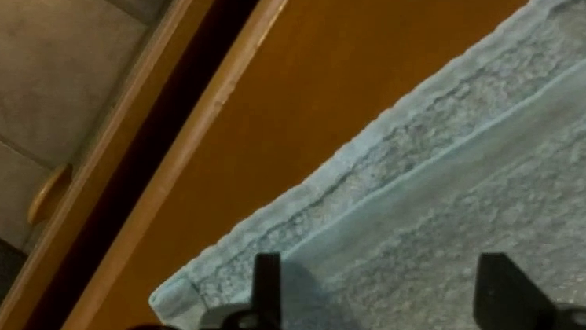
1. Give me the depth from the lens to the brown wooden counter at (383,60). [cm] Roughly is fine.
18 centimeters
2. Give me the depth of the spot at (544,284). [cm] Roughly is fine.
18 centimeters
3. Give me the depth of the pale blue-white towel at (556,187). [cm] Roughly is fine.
17 centimeters
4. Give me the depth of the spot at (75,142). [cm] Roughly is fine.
105 centimeters
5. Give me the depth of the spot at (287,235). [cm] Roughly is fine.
17 centimeters
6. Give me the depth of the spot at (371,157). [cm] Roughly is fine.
17 centimeters
